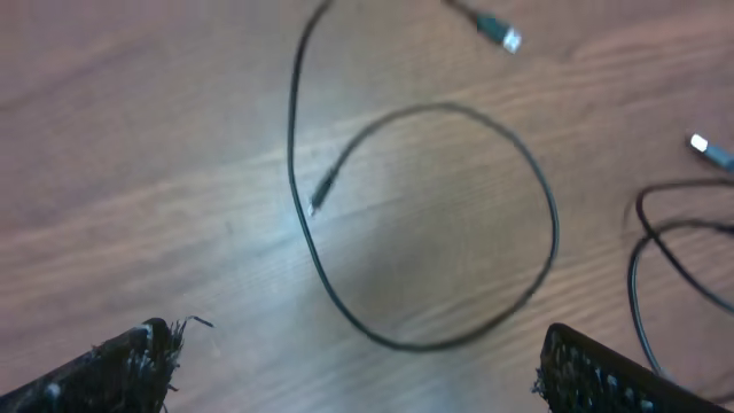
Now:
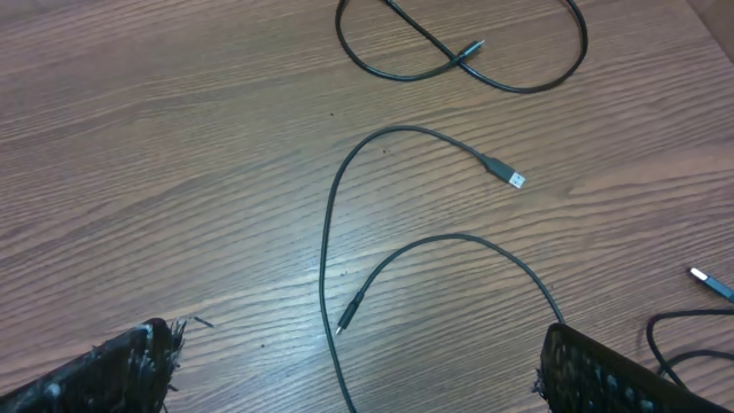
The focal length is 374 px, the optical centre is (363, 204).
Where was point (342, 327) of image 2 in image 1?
[315, 208]
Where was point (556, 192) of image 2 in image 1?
[556, 55]
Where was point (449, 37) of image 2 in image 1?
out of view
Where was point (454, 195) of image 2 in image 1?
[441, 59]
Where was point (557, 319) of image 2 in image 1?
[547, 194]
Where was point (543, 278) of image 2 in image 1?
[534, 151]
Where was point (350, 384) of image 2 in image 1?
[327, 267]
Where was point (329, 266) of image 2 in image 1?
[299, 142]
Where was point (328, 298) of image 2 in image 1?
[299, 177]
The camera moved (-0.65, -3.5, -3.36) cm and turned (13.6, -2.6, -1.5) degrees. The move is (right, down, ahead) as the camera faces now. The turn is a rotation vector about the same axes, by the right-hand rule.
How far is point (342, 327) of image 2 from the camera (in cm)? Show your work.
Same point in image 1: (315, 208)
Lens distortion: small
With the camera's turn undone = (315, 208) rotated by (-13.6, 2.6, 1.5) degrees = (330, 297)
Disparity in y = 297 - 327 = -30 px
Pixels from centre = 297 - 204 = 93 px
Depth = (focal length × move down - pixels from centre × move ahead) / disparity = (374 × (-3.5) - 93 × (-3.36)) / (-30) = (-1309 - (-312.48)) / (-30) = -996.52 / (-30) = 33.2 cm
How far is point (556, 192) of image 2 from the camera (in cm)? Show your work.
Same point in image 1: (556, 55)
Lens distortion: small
With the camera's turn undone = (556, 55) rotated by (-13.6, 2.6, 1.5) degrees = (568, 153)
Disparity in y = 153 - 192 = -39 px
Pixels from centre = 153 - 204 = -51 px
Depth = (focal length × move down - pixels from centre × move ahead) / disparity = (374 × (-3.5) - (-51) × (-3.36)) / (-39) = (-1309 - 171.36) / (-39) = -1480.36 / (-39) = 38.0 cm
